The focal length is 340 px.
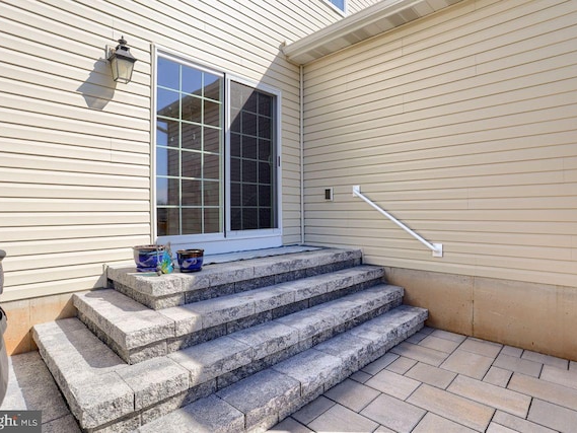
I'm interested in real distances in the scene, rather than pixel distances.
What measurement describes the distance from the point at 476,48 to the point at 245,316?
3.14 metres

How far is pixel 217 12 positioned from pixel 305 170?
2.08 m

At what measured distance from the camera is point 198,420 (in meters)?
1.76

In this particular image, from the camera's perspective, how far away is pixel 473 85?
312cm

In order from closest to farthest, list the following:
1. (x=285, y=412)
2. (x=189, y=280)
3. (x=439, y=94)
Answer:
(x=285, y=412), (x=189, y=280), (x=439, y=94)

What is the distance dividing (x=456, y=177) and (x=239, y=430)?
2805 millimetres

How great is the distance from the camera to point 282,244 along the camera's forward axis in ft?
14.4

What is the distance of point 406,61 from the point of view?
3591mm

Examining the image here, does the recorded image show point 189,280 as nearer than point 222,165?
Yes

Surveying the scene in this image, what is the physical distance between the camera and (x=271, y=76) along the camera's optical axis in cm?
429

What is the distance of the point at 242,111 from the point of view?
4.02 meters

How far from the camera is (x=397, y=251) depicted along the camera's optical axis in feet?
12.2

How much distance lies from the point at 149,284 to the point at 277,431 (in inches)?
49.4

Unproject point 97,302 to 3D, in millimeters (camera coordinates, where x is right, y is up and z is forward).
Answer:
(-1415, -640, 2561)

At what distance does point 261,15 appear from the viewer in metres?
4.13

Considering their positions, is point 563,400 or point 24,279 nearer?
point 563,400

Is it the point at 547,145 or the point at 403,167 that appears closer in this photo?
the point at 547,145

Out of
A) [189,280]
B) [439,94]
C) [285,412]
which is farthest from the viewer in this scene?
[439,94]

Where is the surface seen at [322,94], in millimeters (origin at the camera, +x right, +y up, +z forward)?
(451, 1582, 4408)

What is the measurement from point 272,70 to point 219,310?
317 cm

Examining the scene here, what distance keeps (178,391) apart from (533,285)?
2880 millimetres

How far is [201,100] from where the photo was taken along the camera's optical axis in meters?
3.65

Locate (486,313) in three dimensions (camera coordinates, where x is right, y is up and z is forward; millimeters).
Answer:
(1833, -901, 3107)
